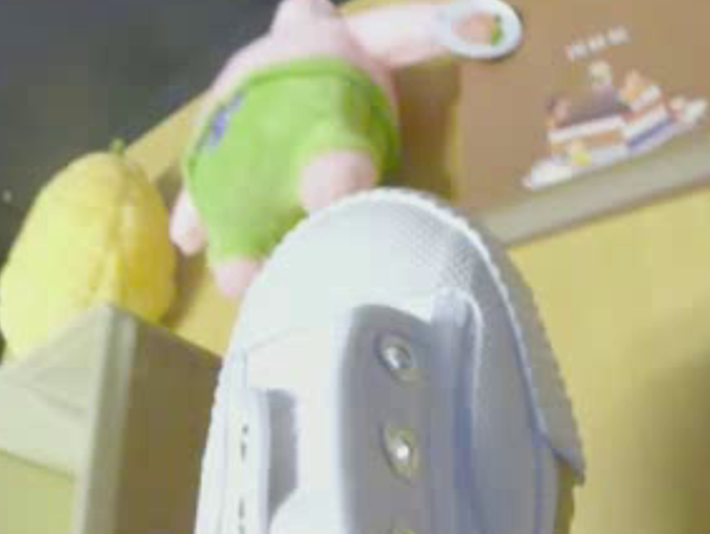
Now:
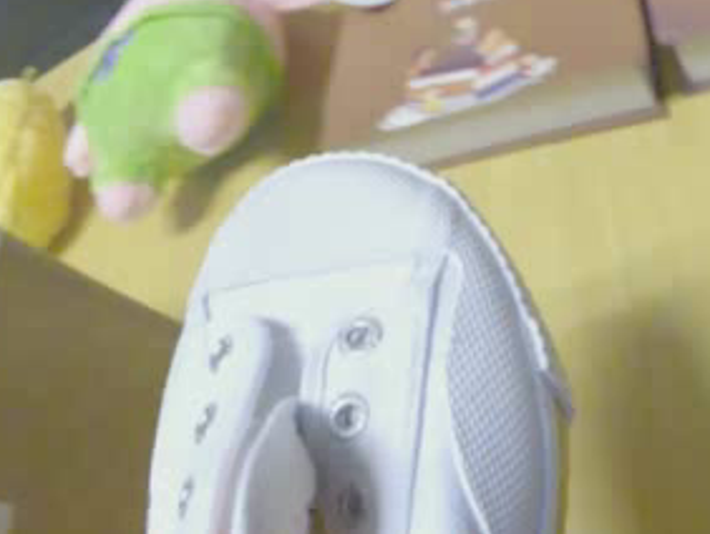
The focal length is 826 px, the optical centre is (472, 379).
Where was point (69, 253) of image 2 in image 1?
[184, 331]
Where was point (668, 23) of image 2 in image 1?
out of view
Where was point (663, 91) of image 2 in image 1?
out of view
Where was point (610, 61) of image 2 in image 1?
out of view
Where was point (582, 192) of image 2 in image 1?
out of view
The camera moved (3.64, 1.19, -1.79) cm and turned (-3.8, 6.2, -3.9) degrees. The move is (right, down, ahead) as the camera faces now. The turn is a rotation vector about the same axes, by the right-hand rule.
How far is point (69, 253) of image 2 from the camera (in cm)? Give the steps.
Match in image 1: (184, 331)
Lens distortion: too large to triangulate
Depth ~ 54.8 cm
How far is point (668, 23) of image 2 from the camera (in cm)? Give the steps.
Match in image 1: out of view, so can't triangulate
Depth ~ 32.1 cm
